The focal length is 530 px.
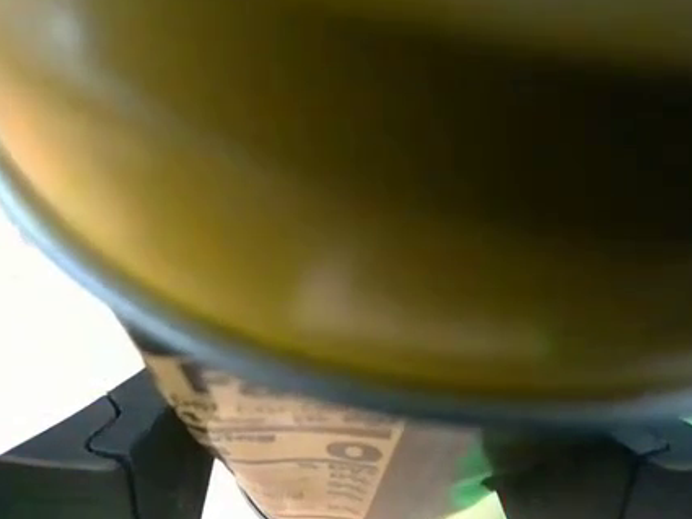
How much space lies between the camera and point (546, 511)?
0.255ft

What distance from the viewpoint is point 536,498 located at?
0.261ft

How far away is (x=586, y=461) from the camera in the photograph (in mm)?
69

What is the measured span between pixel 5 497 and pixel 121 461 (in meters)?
0.02

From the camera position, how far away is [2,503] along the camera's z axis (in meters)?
0.04

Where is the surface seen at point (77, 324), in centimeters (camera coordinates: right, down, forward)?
(-11.6, 2.8, 21.8)

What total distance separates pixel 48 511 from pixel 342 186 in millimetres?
38

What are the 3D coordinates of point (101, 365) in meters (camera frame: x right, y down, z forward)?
(-0.102, 0.044, 0.211)

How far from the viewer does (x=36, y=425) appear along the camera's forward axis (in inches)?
7.81

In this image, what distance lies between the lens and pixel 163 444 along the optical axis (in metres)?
0.07

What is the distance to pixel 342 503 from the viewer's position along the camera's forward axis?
80 mm

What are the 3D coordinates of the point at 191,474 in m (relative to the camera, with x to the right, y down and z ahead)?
(-0.023, 0.033, 0.078)

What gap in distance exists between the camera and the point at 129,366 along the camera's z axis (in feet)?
0.70

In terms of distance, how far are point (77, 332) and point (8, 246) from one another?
0.06 metres

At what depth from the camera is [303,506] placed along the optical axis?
8.4 cm
